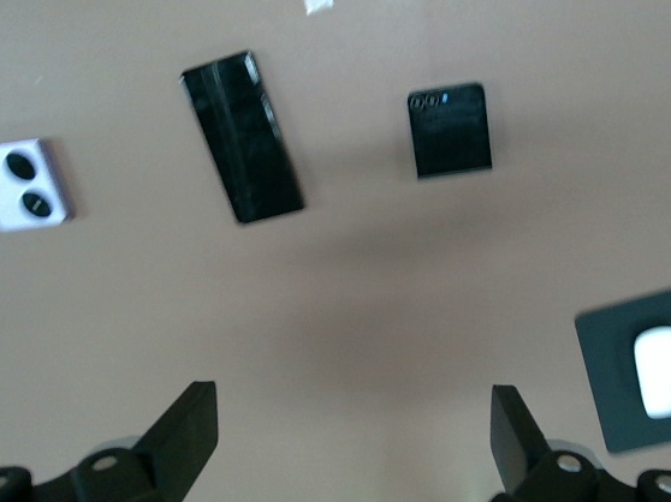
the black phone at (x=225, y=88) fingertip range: 0.35 m
